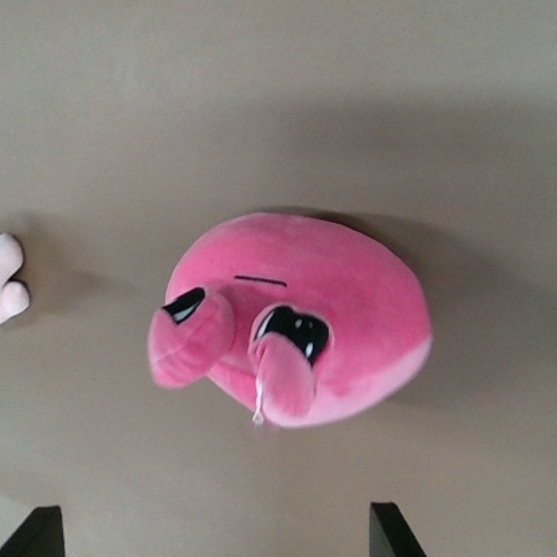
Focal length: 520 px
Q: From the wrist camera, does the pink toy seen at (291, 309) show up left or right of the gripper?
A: right
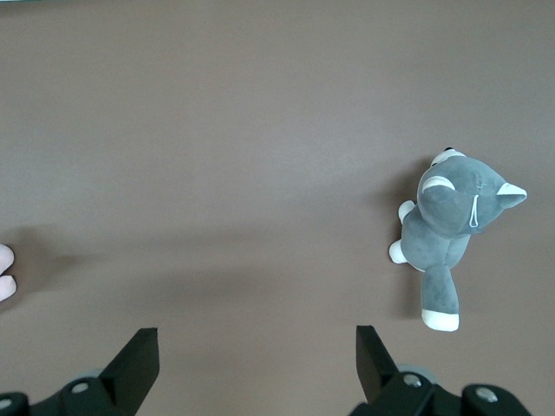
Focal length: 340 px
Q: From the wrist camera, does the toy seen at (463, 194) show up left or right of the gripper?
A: right
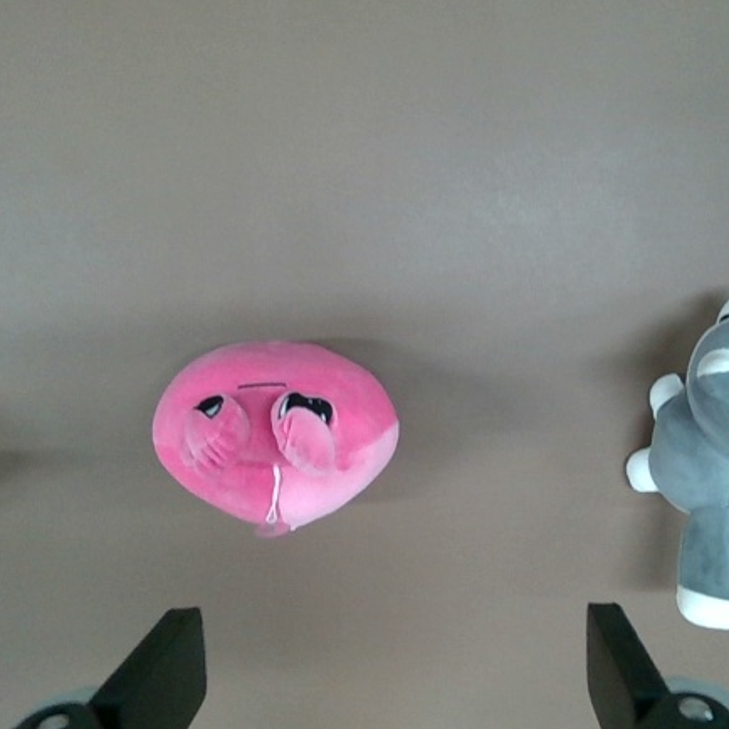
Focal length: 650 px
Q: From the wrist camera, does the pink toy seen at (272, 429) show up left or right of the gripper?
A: left
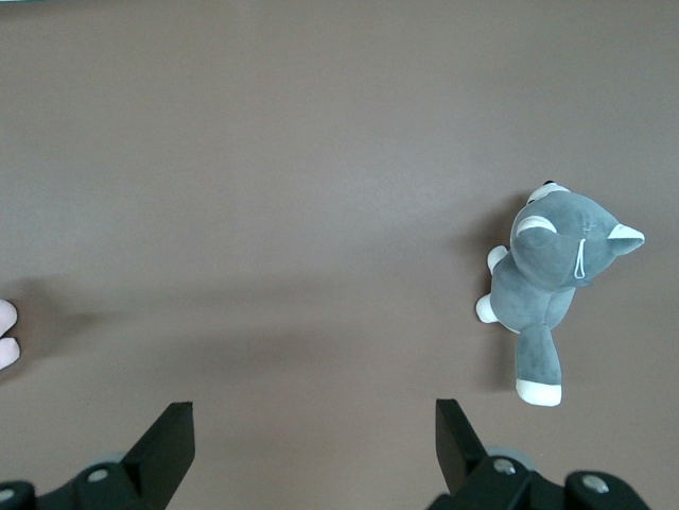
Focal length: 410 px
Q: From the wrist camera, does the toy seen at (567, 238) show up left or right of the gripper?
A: right
